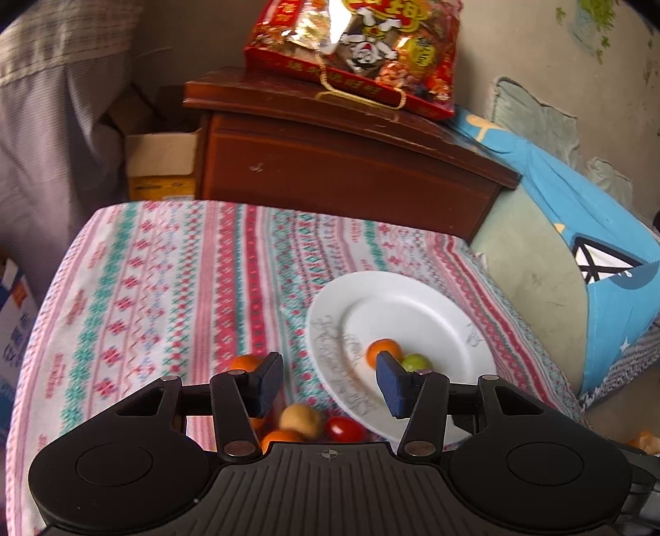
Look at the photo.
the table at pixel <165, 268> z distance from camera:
279 millimeters
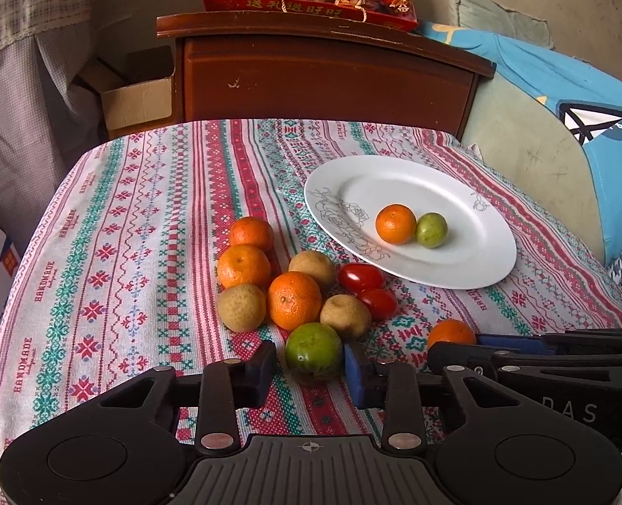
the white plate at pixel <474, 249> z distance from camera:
257 millimeters
